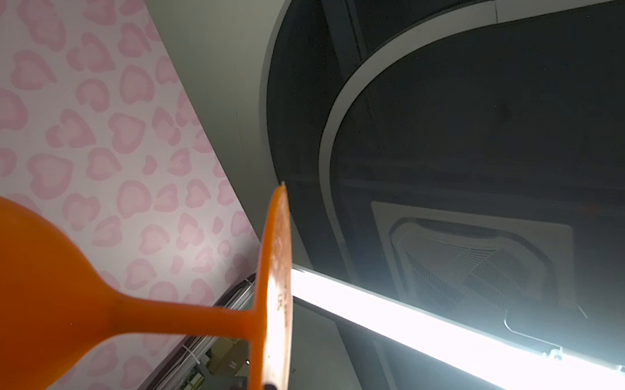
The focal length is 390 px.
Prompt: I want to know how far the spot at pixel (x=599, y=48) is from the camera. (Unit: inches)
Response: 67.8

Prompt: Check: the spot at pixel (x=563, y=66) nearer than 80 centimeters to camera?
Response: no

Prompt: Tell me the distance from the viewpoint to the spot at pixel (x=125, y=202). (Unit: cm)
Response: 68.9

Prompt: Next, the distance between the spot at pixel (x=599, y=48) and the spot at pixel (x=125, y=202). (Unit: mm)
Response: 1874

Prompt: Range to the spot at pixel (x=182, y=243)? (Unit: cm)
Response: 79.1

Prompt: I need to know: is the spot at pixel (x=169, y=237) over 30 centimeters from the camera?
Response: yes

